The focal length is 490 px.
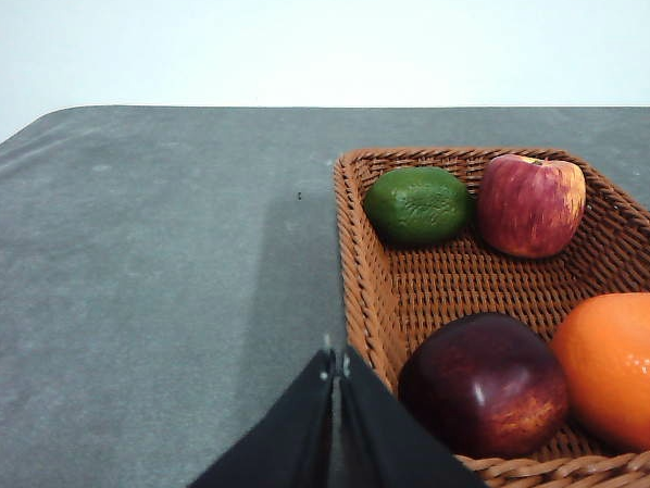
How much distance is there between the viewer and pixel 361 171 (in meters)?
0.394

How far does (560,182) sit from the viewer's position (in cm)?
32.1

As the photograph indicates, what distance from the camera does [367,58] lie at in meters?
0.689

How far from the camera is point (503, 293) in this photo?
0.326 meters

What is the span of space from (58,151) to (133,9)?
223 millimetres

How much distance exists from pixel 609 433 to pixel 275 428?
0.596 feet

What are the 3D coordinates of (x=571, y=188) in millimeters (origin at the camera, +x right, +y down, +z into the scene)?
(163, -37, 323)

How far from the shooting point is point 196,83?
70.5 centimetres

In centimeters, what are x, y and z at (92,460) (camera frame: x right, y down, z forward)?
(-10.9, 10.2, 23.7)

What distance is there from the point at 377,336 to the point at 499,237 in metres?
0.166

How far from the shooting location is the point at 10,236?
16.19 inches

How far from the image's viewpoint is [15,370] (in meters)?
0.286

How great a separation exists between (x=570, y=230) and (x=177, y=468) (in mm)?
277

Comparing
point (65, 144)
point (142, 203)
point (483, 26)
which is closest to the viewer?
point (142, 203)

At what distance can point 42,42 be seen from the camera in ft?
2.217

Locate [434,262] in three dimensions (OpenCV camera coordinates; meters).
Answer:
(0.080, 0.013, 0.357)

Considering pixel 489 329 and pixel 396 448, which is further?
pixel 489 329

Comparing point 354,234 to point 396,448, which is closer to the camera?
point 396,448

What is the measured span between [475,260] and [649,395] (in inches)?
6.93

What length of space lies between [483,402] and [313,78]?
0.599m

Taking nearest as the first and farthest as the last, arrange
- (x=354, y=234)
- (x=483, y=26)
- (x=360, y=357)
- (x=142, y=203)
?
(x=360, y=357)
(x=354, y=234)
(x=142, y=203)
(x=483, y=26)

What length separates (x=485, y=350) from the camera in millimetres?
199

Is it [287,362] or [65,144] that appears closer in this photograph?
[287,362]
